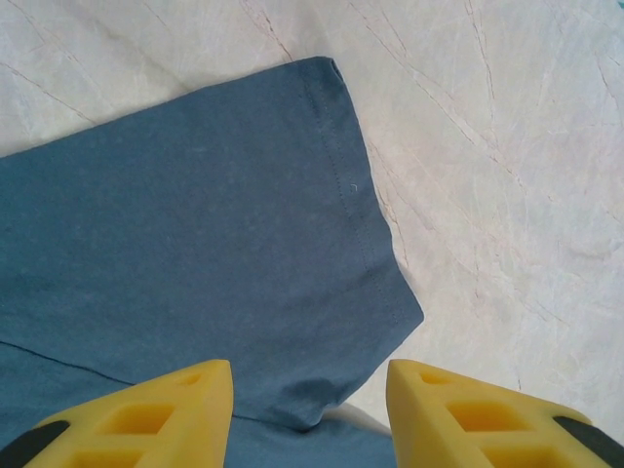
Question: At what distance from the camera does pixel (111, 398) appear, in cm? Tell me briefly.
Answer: The depth of pixel (111, 398) is 7.1 cm.

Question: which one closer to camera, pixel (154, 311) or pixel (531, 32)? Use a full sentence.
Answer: When pixel (154, 311) and pixel (531, 32) are compared by distance to the camera, the closer is pixel (154, 311).

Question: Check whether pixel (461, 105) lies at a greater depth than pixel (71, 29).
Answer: yes

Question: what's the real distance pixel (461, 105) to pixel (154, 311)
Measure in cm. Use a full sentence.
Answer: The direct distance between pixel (461, 105) and pixel (154, 311) works out to 20.1 cm.

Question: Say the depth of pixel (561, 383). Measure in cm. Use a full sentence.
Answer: From where the picture was taken, pixel (561, 383) is about 30.2 cm away.

